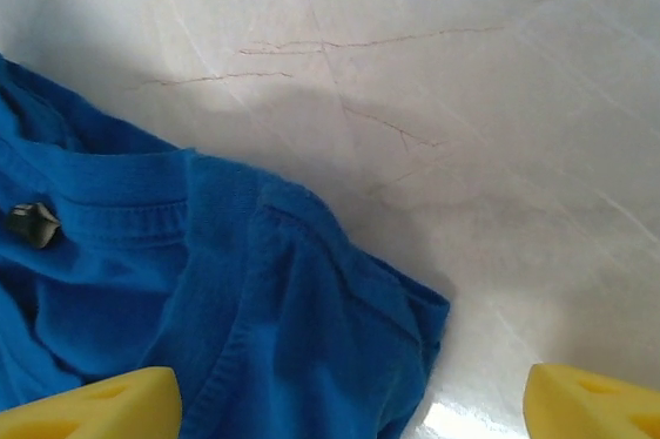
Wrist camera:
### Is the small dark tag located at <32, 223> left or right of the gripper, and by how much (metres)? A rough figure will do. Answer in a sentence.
To line the gripper up with the small dark tag located at <32, 223>, it needs to move 0.10m left.

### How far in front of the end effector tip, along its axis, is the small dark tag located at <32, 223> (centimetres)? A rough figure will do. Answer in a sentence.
To be level with the small dark tag located at <32, 223>, the gripper must still advance 6cm.

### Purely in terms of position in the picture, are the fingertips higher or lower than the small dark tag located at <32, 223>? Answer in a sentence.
The fingertips are lower in the picture.

